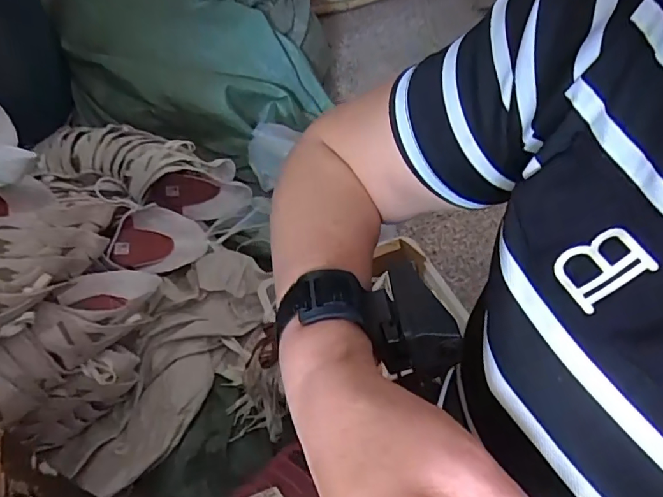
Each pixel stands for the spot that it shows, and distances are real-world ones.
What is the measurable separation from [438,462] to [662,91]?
0.164 m

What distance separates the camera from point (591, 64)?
0.206 m

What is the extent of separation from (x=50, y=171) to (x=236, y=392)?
0.586m

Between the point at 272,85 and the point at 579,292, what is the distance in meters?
1.097

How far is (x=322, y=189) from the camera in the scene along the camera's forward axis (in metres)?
0.326

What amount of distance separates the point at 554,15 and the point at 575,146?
2.36 inches

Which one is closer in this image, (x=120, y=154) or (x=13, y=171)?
(x=13, y=171)

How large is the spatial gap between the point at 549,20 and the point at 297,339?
0.186 meters

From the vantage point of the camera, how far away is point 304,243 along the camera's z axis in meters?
0.288

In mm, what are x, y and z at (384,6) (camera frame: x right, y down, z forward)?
(180, -827, 1710)

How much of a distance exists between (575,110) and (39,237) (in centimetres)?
62.5

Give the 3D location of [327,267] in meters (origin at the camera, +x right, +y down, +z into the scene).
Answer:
(-0.002, 0.010, 0.272)

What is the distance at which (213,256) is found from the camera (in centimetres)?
98.6

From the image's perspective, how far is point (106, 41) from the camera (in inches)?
43.95

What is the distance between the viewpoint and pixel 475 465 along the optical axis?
17.9cm

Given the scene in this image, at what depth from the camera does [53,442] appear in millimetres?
725

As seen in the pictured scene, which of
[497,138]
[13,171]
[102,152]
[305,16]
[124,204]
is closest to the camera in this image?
[497,138]

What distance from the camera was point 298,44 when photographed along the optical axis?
4.374 ft

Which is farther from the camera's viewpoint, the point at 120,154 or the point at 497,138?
the point at 120,154

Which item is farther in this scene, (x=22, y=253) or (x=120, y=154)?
(x=120, y=154)

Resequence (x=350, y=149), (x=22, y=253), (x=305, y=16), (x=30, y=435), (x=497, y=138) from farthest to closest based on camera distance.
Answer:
(x=305, y=16) > (x=30, y=435) > (x=22, y=253) > (x=350, y=149) > (x=497, y=138)

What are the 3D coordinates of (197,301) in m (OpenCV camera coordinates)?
(-0.246, 0.097, 0.918)

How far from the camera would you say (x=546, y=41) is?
0.734ft
